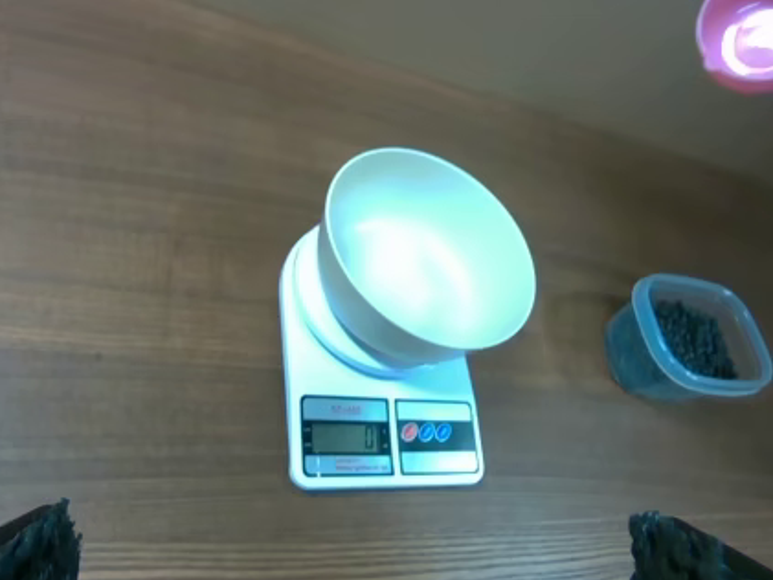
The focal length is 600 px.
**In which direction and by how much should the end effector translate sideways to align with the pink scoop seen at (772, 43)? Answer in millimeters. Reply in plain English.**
The sideways correction needed to align the end effector with the pink scoop seen at (772, 43) is 226 mm right.

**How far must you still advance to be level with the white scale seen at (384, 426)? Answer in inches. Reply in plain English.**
Counting only the direction the gripper points, the white scale seen at (384, 426) is ahead of the jaw tips by 11 in.

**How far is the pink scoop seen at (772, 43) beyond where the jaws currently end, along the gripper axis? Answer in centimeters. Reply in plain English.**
The axial distance from the jaws to the pink scoop seen at (772, 43) is 30 cm.

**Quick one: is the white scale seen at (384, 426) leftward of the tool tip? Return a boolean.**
false

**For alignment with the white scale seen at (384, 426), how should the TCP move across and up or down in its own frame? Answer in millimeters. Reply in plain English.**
In the gripper frame, pointing the fingers straight at the white scale seen at (384, 426) calls for a shift of 13 mm right and 178 mm down.

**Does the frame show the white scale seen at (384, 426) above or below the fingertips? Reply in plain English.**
The white scale seen at (384, 426) appears above the fingertips in the frame.

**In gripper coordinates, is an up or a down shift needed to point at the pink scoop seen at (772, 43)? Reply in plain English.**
In the end effector's frame, the vertical direction toward the pink scoop seen at (772, 43) is up.

